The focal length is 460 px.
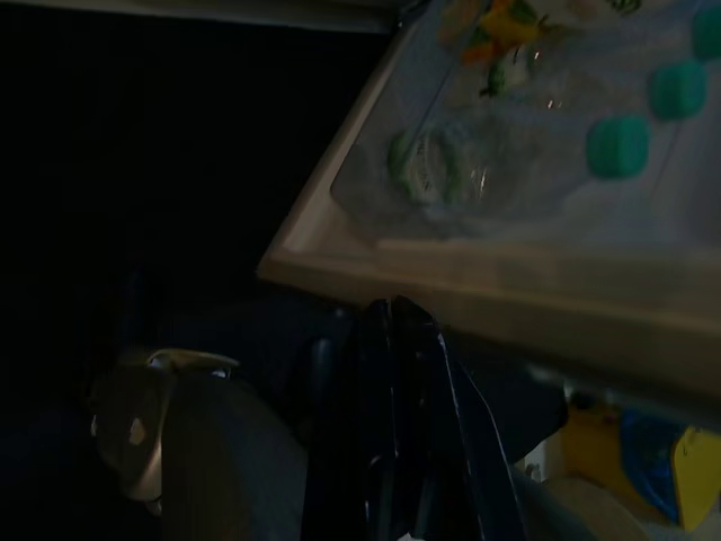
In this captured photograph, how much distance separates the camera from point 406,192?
0.318 meters

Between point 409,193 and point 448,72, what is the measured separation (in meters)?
0.112

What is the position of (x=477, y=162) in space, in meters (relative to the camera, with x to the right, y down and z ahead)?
(0.069, -0.065, 0.279)

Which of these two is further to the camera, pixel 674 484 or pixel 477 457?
pixel 674 484

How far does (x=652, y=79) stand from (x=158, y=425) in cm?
32.5

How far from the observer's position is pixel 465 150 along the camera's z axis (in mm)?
287

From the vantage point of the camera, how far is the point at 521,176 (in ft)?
0.840

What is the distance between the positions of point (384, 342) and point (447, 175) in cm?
23.0

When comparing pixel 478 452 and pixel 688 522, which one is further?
pixel 688 522

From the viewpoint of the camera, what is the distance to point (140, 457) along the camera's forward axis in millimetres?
264

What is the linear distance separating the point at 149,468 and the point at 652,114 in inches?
12.73

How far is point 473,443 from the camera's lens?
68 millimetres

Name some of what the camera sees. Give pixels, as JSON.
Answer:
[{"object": "pale tray-like bin", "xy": [507, 249]}]

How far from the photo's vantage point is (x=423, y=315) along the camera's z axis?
0.090 metres

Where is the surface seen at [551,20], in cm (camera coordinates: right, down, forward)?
(12.0, -16.0, 29.3)

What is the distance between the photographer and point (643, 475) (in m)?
0.965

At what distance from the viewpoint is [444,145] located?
298mm

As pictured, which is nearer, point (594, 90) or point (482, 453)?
point (482, 453)
